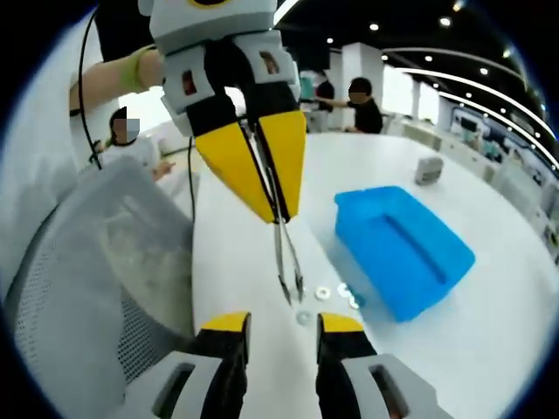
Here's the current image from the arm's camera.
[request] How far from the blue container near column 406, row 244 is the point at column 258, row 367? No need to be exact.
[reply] 23cm
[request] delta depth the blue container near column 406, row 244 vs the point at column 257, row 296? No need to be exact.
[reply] 4cm
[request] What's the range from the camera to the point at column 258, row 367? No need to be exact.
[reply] 12cm
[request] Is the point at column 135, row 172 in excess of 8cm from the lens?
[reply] Yes
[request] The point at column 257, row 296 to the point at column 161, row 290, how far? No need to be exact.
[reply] 12cm
